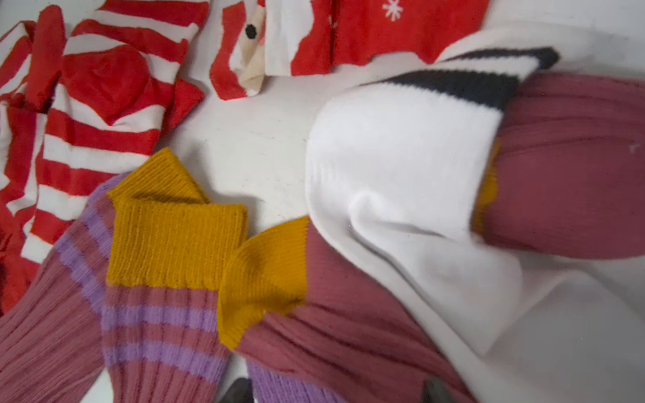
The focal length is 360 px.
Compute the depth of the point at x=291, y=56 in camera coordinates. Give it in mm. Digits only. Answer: 190
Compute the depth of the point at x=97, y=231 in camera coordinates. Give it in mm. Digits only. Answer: 200
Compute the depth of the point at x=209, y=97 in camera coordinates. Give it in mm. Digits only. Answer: 233
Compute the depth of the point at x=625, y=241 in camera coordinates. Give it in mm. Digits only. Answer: 121
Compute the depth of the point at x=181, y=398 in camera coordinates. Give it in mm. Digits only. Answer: 173
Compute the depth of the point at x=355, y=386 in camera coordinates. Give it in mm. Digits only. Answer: 113
